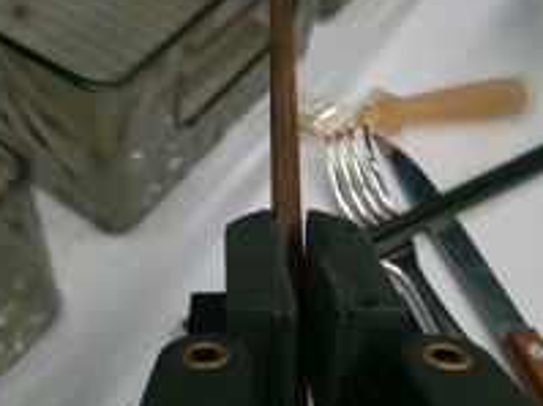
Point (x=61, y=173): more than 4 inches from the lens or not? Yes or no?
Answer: Yes
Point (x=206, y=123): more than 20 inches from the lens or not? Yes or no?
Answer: No
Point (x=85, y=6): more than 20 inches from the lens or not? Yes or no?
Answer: No
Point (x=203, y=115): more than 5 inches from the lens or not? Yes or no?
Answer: Yes
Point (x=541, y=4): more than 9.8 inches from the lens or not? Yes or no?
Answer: Yes
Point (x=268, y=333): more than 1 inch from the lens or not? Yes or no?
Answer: Yes
